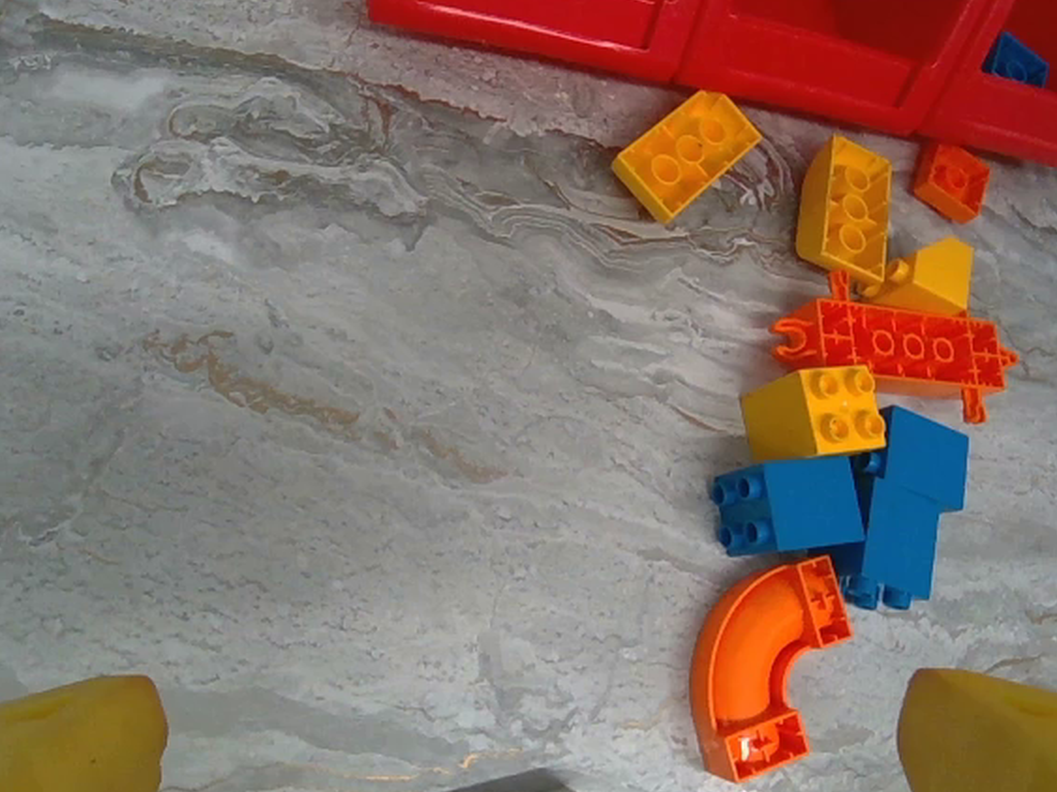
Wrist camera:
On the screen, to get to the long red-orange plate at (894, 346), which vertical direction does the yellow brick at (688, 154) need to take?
down

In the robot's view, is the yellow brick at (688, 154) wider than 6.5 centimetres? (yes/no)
no

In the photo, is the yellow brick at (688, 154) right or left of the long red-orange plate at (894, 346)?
left

